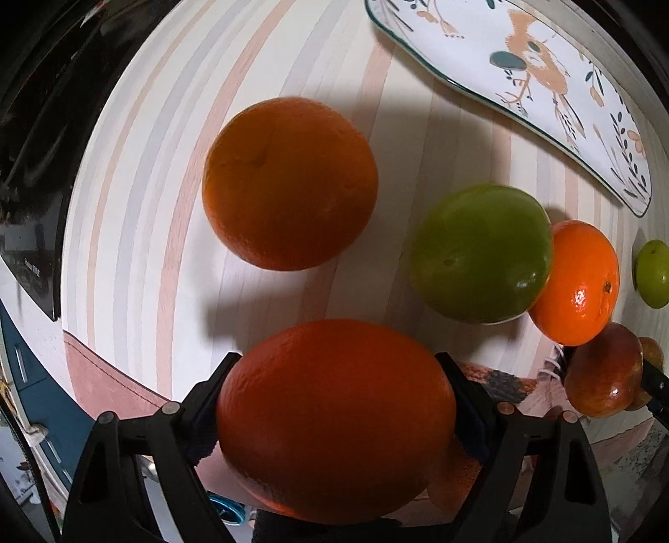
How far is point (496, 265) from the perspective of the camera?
0.244 ft

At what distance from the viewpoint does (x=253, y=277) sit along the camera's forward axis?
0.430ft

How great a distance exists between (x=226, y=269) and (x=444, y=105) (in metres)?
0.16

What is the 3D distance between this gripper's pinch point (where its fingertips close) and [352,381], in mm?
63

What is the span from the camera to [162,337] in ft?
0.45

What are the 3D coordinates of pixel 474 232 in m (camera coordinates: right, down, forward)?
(0.047, -0.018, 0.077)

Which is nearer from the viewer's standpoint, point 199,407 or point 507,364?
point 199,407

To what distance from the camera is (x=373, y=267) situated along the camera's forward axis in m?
0.13

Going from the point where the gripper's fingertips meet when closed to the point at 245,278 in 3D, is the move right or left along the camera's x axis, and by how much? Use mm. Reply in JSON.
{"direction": "left", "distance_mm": 49}

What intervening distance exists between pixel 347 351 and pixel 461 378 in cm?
5.2

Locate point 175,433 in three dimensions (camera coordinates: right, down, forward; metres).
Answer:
(-0.051, 0.047, 0.058)

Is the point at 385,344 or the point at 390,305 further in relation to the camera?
the point at 390,305

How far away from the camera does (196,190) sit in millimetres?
128

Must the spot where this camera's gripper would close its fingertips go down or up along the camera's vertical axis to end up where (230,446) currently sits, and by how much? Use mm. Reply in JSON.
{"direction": "down", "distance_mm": 19}

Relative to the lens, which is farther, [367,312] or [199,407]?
[367,312]

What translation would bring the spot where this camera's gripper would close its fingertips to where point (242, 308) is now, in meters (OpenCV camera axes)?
(-0.051, -0.021, 0.002)

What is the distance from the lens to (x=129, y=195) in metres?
0.13

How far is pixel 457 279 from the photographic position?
0.08m

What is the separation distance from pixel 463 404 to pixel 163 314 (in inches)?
6.68

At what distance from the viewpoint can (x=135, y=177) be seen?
0.419ft

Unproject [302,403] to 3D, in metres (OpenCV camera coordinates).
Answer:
(-0.010, 0.033, 0.065)

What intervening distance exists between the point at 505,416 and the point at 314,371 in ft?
0.21

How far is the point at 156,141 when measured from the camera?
125 mm

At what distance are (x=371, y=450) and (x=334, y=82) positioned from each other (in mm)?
176
